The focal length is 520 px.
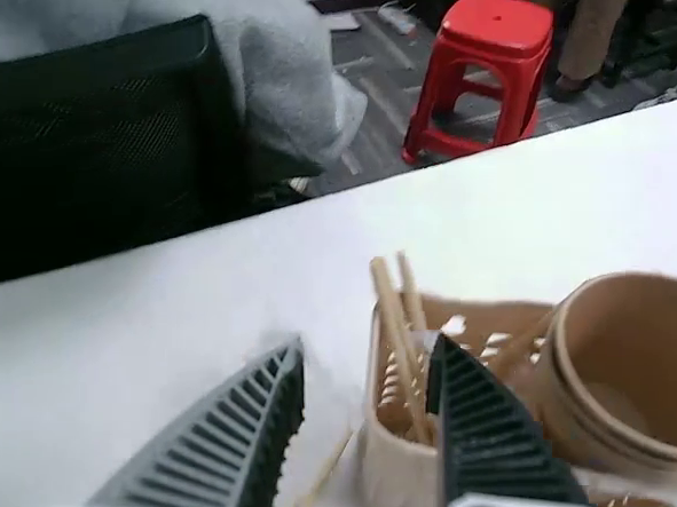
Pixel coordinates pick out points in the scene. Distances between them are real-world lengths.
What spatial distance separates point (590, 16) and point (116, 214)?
1522 millimetres

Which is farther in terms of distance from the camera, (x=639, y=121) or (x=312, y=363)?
(x=639, y=121)

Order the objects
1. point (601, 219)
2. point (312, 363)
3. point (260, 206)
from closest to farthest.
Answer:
point (312, 363), point (601, 219), point (260, 206)

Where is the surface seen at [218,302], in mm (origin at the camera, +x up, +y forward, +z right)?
(-41, 426, -99)

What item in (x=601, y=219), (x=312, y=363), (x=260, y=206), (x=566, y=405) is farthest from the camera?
(x=260, y=206)

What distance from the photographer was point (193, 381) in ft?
1.255

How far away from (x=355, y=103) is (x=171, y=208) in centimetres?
24.4

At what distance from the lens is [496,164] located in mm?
523

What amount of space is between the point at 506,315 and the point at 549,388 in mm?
55

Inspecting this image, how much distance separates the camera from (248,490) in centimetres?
8.6

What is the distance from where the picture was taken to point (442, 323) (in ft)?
0.842

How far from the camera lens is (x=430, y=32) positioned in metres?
2.014

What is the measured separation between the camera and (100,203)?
497mm

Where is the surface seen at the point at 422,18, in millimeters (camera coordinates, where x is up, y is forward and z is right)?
(938, 2086, 334)

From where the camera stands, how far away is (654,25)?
6.657 feet

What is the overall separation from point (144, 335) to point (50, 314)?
0.278ft

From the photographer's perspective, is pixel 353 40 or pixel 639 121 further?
pixel 353 40

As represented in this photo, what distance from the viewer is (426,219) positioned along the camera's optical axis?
47.9 cm

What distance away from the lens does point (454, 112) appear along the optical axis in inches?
65.37

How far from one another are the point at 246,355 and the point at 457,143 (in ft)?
3.940

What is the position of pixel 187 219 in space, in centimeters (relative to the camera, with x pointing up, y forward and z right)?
(3.9, 58.4, -17.1)

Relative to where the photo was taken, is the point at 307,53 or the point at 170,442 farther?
the point at 307,53

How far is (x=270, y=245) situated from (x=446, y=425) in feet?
1.230
